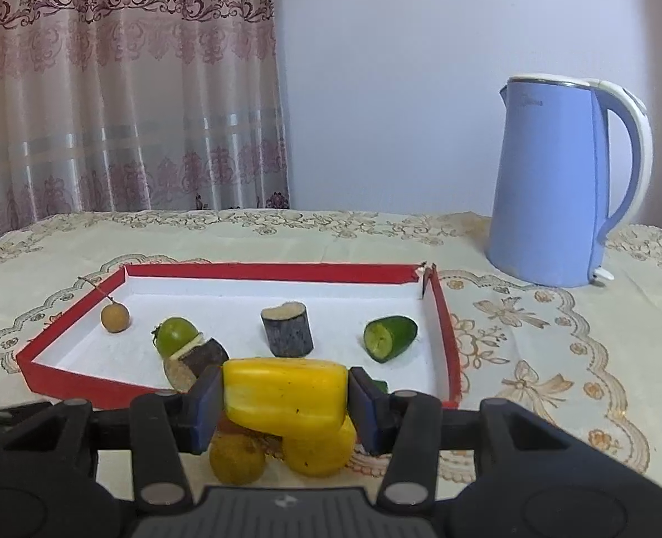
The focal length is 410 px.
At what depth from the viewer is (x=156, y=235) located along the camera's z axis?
610 millimetres

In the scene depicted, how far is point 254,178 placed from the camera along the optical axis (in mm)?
1440

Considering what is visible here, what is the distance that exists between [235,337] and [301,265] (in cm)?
9.9

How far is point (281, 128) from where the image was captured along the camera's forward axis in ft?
4.69

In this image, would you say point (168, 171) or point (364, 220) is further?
point (168, 171)

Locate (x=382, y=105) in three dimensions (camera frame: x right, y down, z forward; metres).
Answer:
(0.168, -0.505, 1.216)

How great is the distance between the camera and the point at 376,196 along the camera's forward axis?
133.3cm

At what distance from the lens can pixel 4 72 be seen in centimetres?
72.7

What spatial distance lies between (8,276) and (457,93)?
1.17 m

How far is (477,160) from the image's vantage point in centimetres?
114.2

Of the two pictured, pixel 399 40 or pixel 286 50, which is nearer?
pixel 399 40

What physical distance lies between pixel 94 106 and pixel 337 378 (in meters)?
1.17

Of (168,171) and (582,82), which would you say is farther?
(168,171)

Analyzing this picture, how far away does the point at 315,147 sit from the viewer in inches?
54.74

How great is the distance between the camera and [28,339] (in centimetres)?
33.0

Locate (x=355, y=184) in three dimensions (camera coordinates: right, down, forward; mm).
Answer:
(84, -279, 1360)

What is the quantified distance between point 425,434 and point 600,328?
1.174 ft
